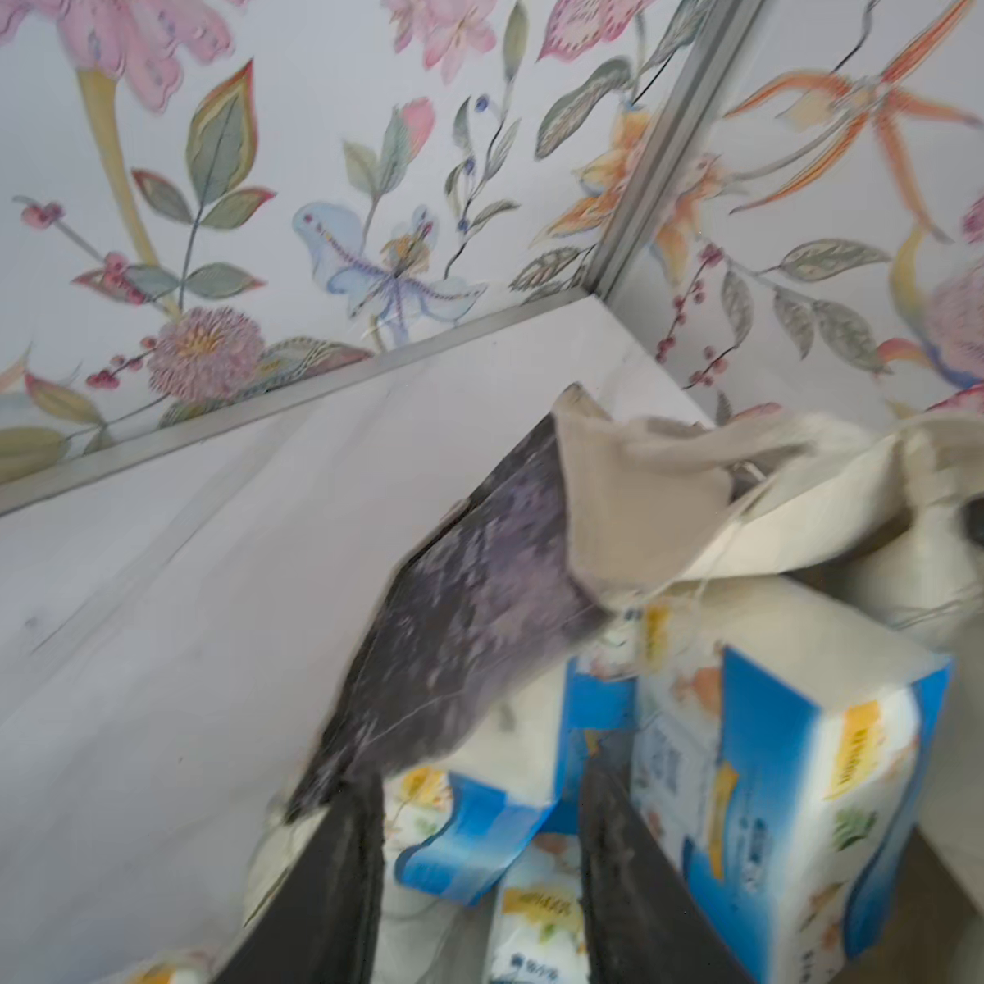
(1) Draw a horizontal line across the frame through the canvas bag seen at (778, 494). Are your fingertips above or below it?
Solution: below
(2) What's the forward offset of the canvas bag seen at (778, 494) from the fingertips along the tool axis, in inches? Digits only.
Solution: 4.3
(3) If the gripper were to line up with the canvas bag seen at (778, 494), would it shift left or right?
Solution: right
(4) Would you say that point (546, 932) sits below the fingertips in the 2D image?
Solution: yes
